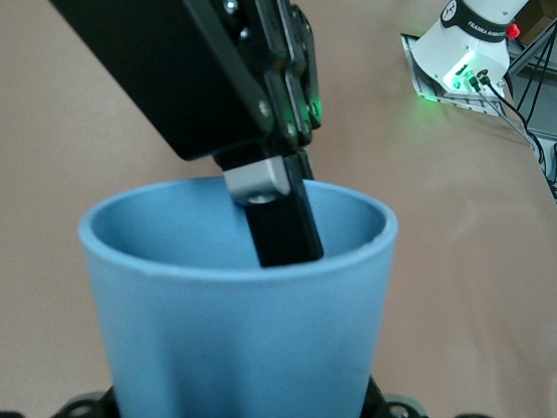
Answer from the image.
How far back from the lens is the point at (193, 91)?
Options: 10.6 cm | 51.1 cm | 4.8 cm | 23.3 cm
10.6 cm
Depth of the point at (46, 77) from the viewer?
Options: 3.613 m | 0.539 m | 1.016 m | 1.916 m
0.539 m
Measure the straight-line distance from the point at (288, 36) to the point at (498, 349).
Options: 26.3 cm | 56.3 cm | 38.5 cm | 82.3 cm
56.3 cm
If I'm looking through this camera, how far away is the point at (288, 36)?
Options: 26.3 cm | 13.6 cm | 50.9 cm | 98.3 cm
13.6 cm
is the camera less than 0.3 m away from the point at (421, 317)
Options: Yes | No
No
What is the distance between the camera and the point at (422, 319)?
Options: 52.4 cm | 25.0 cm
52.4 cm
